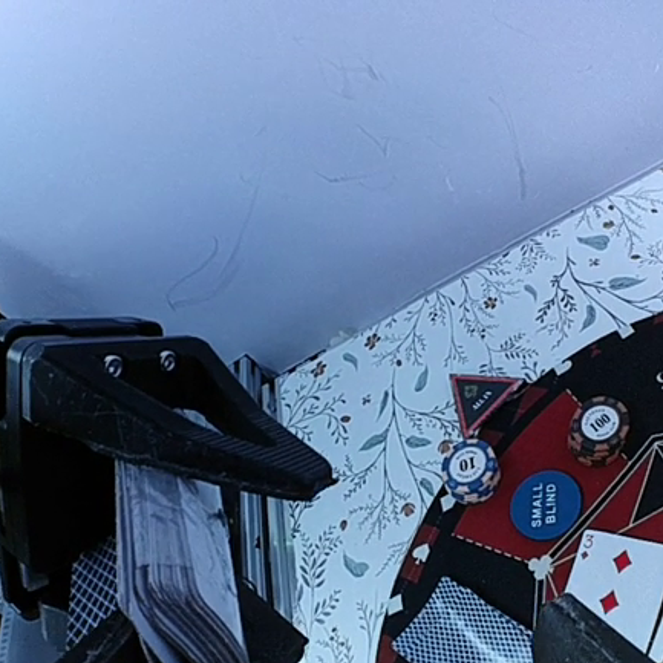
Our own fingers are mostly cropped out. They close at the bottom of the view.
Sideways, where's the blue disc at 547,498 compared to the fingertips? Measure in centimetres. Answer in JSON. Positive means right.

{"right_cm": 13.5}

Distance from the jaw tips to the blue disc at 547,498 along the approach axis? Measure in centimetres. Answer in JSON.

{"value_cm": 18.7}

